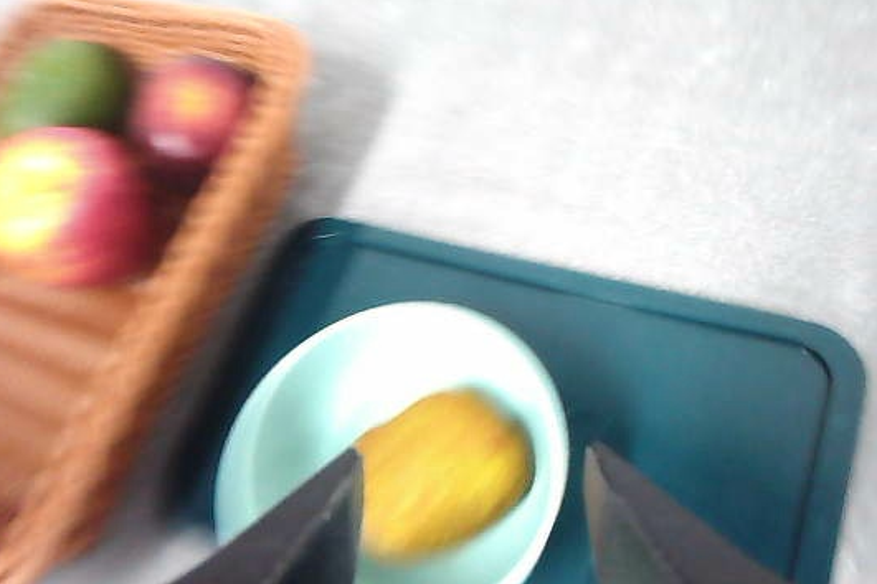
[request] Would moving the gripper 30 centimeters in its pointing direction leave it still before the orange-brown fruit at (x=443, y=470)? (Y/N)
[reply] N
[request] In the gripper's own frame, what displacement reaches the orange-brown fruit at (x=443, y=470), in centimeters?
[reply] It's 1.0 centimeters left, 8.4 centimeters down and 12.1 centimeters forward in the gripper's frame.
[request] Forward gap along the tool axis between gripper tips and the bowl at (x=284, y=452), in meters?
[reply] 0.141 meters more.
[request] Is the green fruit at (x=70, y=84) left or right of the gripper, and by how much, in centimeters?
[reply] Should be 19.5 centimeters left.
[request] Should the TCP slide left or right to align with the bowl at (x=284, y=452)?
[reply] The answer is left.
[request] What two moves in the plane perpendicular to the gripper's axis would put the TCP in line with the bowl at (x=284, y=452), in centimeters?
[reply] Aligning the claw with the bowl at (x=284, y=452) in gripper coordinates takes 7.2 centimeters left and 8.9 centimeters down.
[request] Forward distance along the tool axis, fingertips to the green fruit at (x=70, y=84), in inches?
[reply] Looks like 10.7 inches.
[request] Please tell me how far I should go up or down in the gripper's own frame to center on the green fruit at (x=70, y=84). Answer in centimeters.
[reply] The gripper's vertical error to the green fruit at (x=70, y=84), expressed in its own frame, is 3.5 centimeters up.
